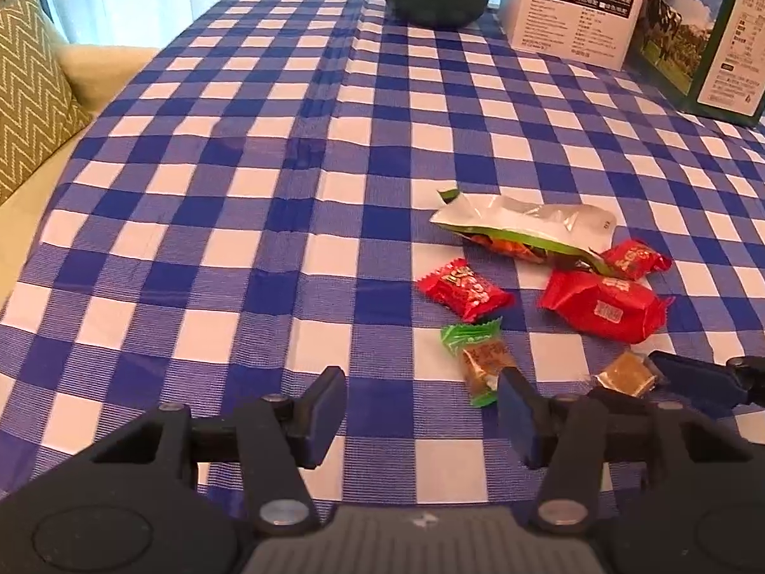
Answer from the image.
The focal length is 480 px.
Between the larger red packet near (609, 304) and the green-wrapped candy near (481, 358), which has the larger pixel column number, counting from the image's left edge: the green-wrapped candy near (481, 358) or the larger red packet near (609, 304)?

the larger red packet

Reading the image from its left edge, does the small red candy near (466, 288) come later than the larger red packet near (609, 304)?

no

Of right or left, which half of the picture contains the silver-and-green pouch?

right

